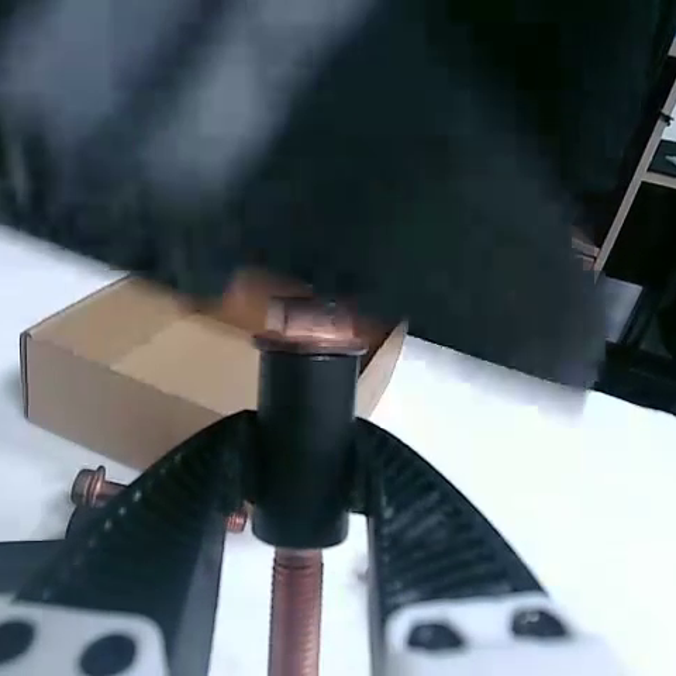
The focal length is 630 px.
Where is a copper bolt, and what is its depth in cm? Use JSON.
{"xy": [295, 620], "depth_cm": 13.8}
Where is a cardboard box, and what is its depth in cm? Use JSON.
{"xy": [110, 348], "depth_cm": 36.7}
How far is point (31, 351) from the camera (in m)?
0.29
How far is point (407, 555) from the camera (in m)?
0.09
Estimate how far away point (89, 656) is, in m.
0.07
